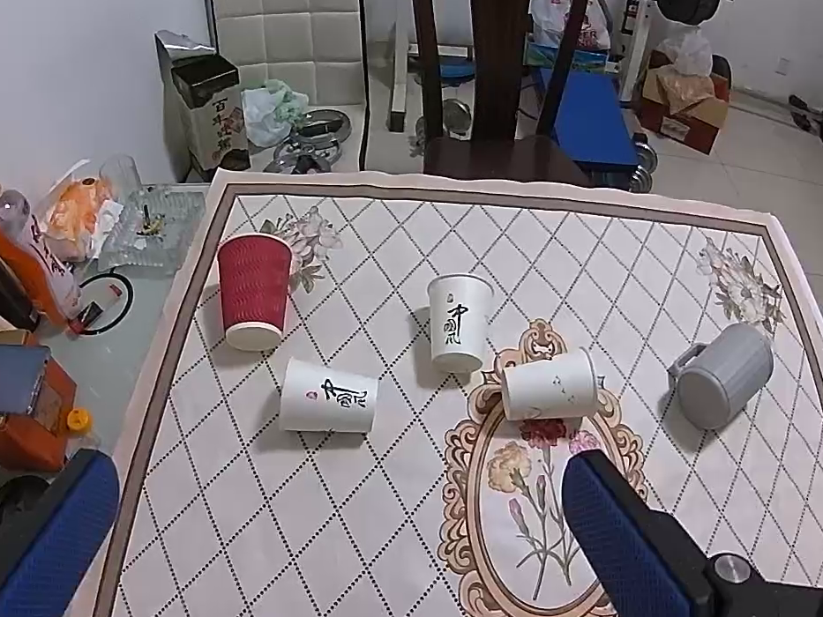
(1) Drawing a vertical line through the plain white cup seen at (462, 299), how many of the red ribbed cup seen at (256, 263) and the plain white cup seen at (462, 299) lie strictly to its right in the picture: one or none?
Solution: none
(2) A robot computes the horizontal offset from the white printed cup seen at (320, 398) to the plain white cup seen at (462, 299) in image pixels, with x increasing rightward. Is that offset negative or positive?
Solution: positive
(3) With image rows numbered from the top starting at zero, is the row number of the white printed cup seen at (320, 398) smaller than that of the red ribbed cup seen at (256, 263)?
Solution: no
